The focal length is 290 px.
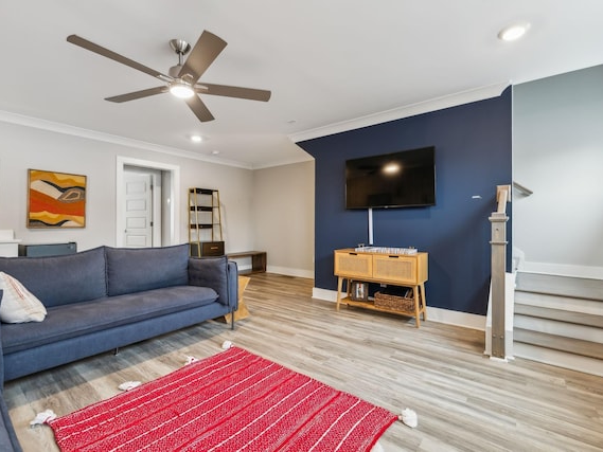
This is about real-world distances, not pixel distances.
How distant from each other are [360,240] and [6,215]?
4618 millimetres

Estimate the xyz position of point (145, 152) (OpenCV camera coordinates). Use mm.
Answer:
(-2711, -1278, 5204)

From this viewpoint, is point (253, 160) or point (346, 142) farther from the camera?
point (253, 160)

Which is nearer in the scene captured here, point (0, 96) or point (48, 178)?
point (0, 96)

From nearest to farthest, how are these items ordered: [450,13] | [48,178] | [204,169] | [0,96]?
[450,13]
[0,96]
[48,178]
[204,169]

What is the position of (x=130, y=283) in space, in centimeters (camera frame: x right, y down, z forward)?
(-164, 55, 288)

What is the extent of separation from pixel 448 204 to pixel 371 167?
1076 mm

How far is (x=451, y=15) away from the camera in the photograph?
6.36 ft

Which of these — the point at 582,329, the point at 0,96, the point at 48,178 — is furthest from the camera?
the point at 48,178

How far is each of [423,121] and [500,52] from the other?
44.7 inches

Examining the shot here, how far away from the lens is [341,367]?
2.25 meters

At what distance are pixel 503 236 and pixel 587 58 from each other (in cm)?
170

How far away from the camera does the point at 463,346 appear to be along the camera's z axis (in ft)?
8.52

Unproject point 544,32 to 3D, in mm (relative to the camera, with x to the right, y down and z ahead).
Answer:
(1788, -1426, 2070)

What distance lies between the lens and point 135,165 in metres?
5.26

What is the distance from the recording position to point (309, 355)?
8.11 ft

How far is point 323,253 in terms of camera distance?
4392 millimetres

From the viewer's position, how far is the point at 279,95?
323 cm

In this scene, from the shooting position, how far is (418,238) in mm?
3504

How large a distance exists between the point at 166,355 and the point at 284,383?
1.13m

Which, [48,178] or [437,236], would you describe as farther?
[48,178]

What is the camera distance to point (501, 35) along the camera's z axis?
2.12 metres

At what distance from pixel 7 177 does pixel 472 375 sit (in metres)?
5.61
